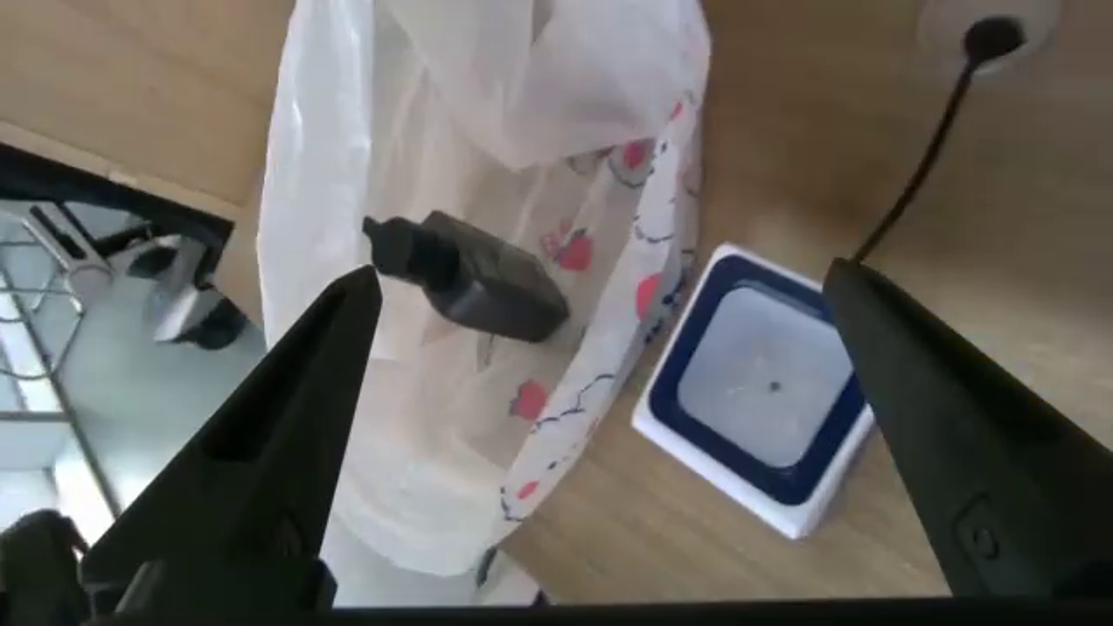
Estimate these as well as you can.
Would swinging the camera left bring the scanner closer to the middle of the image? no
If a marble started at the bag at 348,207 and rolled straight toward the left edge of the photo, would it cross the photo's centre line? no
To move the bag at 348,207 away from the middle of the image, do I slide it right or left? left
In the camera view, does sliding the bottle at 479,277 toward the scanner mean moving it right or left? right
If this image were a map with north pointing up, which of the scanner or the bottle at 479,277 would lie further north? the bottle
